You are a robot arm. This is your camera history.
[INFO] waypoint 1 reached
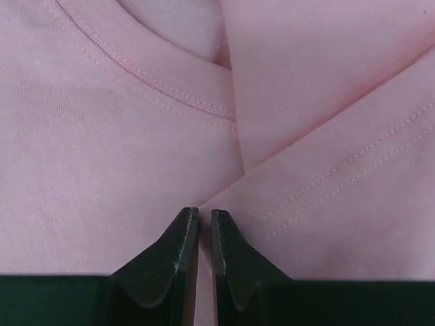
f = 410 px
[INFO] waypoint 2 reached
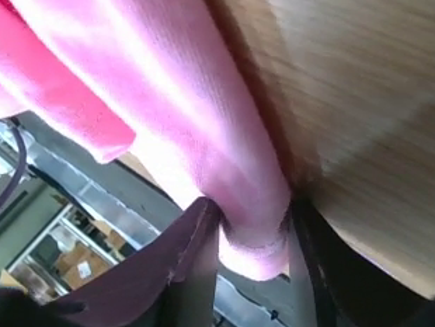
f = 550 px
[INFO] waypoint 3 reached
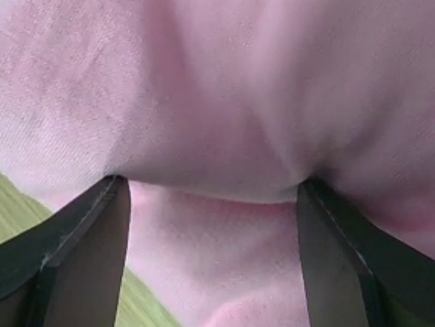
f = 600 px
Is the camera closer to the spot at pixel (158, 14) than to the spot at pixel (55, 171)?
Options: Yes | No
Yes
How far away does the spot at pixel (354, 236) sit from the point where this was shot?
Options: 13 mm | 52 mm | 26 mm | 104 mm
104 mm
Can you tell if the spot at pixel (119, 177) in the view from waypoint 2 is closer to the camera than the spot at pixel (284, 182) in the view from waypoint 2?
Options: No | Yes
No
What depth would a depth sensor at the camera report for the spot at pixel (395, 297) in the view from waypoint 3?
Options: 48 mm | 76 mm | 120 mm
76 mm
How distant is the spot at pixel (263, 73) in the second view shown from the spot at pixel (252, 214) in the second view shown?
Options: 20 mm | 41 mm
41 mm
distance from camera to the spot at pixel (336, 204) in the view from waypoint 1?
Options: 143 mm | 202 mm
143 mm
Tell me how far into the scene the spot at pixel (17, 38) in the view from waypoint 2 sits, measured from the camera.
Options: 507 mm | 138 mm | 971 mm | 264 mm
138 mm
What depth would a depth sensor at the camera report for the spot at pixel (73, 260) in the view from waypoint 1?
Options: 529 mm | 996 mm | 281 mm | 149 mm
149 mm
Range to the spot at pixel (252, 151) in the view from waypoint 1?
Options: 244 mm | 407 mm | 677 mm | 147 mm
147 mm
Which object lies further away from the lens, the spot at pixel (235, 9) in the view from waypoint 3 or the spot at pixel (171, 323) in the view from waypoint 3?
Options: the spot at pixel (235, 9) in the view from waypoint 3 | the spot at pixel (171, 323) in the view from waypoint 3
the spot at pixel (171, 323) in the view from waypoint 3
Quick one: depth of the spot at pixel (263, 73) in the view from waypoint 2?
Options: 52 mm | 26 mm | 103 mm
103 mm
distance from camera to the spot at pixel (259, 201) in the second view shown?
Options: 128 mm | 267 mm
128 mm
